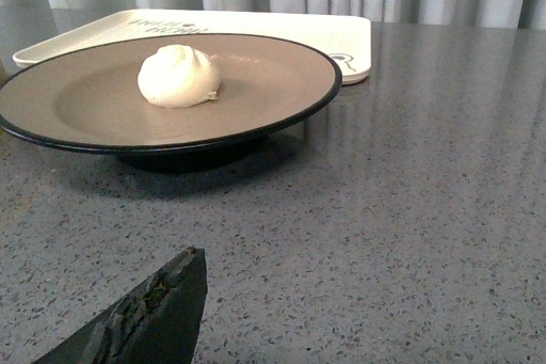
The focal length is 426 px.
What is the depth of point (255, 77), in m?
0.34
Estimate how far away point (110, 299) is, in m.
0.18
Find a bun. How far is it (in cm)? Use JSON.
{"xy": [180, 74], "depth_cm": 28.9}
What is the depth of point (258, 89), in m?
0.33
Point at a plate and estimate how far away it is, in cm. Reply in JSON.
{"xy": [292, 113], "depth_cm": 24.3}
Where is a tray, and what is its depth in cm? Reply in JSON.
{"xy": [314, 30], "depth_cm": 59.7}
